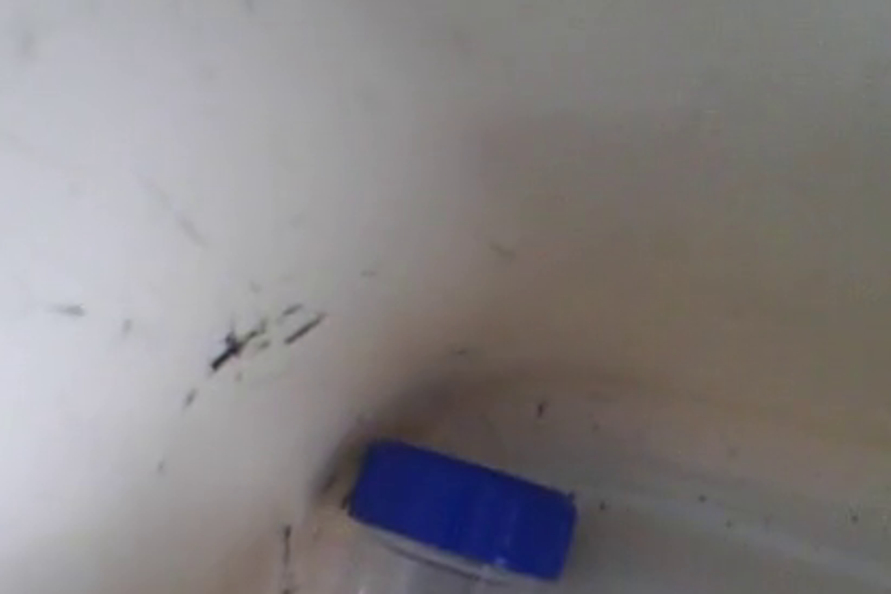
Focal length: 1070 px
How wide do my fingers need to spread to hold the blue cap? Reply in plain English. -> Side to side, the width of the blue cap is about 1.3 cm.
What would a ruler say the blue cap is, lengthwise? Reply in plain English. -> Measured along its longest side, the blue cap is about 3.2 cm.
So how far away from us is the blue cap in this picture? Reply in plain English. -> The blue cap sits 15.2 cm from the camera.
